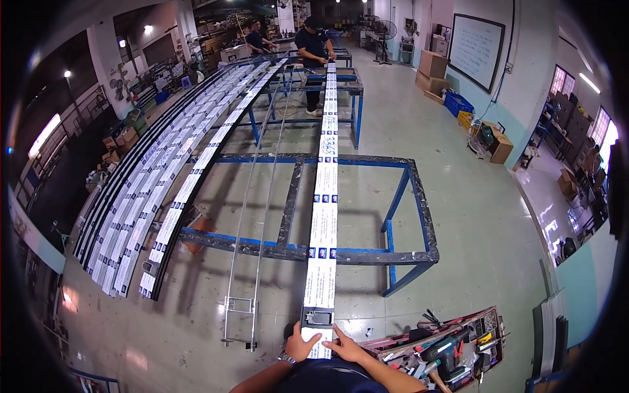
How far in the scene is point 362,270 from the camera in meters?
1.439

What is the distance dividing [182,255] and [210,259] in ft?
1.016

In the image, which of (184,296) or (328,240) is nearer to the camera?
(328,240)

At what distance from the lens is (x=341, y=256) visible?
0.730m

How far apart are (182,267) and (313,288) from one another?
4.866 feet

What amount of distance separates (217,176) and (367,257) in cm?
194.6

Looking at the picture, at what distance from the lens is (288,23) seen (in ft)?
13.449

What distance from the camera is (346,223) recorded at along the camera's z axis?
1.738 metres

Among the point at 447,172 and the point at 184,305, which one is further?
the point at 447,172

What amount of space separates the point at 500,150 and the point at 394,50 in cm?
489.3

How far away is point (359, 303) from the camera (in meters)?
1.268

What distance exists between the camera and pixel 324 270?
65.1cm

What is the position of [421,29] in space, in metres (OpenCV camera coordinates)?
(2.908, -4.467, 3.667)

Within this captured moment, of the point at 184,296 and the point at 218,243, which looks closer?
the point at 218,243

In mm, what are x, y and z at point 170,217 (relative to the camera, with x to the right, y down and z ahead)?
(-733, 140, 802)

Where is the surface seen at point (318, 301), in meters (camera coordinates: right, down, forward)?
(0.005, 0.361, 0.578)

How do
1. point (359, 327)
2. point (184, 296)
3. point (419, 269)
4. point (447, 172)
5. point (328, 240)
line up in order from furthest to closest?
point (447, 172) > point (184, 296) > point (359, 327) > point (419, 269) > point (328, 240)

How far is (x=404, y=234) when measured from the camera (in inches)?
61.22

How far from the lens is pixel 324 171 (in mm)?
959

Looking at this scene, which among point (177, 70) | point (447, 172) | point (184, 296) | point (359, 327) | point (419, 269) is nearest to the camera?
point (419, 269)

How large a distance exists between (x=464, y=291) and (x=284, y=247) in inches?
59.15

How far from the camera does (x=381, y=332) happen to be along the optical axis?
108.7 centimetres

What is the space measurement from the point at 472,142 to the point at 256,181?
3039mm
